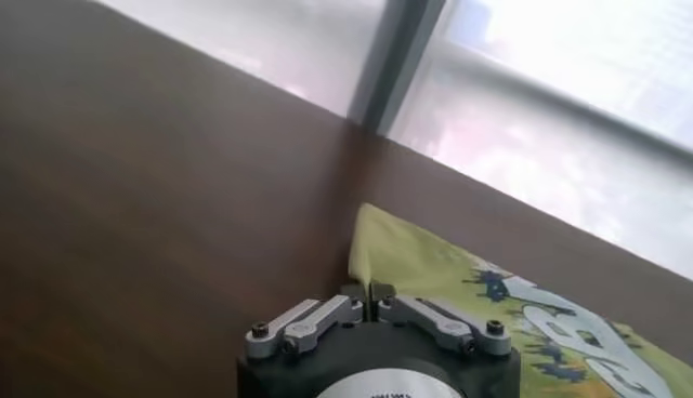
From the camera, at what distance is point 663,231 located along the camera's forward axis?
0.65 metres

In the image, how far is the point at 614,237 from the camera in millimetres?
678

